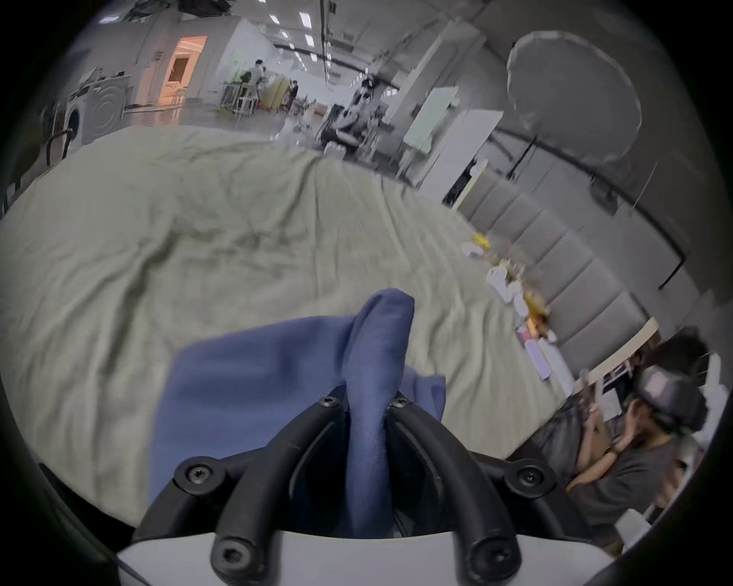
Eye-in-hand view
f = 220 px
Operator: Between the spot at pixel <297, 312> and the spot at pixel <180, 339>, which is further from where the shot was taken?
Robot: I'd go with the spot at pixel <297, 312>.
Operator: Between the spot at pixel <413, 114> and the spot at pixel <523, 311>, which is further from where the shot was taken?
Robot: I'd go with the spot at pixel <413, 114>.
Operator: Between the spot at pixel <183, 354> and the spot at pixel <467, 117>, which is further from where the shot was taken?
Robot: I'd go with the spot at pixel <467, 117>.
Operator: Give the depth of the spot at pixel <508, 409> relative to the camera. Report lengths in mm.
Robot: Somewhere near 274 mm.
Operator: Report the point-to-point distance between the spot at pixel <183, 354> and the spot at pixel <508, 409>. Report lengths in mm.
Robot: I get 431 mm.
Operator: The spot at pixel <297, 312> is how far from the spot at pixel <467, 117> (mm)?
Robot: Looks like 4194 mm.
